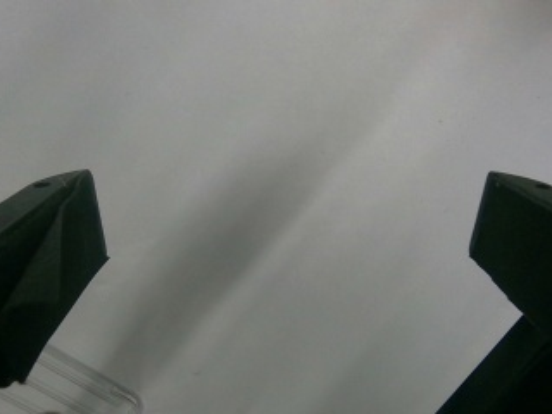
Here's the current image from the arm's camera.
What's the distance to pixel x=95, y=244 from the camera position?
Its depth is about 3.3 inches.
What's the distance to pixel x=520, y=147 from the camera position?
Its depth is about 6.5 inches.
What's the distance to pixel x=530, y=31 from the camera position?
Its depth is about 6.2 inches.
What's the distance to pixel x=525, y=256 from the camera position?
Its depth is about 3.1 inches.
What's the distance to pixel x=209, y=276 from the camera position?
Its depth is about 6.1 inches.
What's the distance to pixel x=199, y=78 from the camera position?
Its depth is about 5.4 inches.
